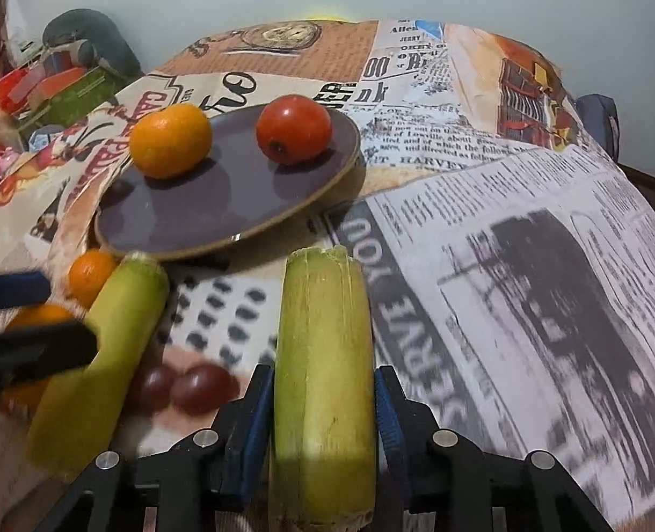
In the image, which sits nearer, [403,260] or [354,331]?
[354,331]

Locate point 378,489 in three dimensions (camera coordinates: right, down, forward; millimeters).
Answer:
(20, 82, 102)

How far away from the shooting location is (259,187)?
20.9 centimetres

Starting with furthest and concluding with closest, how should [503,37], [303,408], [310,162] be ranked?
[503,37], [310,162], [303,408]

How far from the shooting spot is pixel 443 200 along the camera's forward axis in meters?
0.19

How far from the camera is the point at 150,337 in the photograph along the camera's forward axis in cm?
14.5

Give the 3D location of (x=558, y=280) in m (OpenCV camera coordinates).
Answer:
(0.124, 0.005, 0.148)

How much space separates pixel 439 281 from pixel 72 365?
0.16 metres

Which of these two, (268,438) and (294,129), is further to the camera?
(294,129)

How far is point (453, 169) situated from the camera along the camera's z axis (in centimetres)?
21.0

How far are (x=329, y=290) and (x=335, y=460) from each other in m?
0.06

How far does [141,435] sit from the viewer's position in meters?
0.11

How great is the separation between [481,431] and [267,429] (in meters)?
0.08

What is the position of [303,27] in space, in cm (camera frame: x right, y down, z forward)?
(-3.8, -41.5, 46.4)

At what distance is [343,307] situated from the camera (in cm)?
11.9

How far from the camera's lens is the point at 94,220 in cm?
19.3

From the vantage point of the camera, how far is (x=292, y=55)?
0.42 meters

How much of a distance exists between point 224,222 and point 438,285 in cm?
12.4

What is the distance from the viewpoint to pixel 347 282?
0.420ft

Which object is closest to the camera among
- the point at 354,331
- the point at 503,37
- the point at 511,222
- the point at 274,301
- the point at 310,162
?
the point at 354,331

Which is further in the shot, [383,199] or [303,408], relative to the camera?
[383,199]

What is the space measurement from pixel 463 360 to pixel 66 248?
0.25m

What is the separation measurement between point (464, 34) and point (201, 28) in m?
1.19
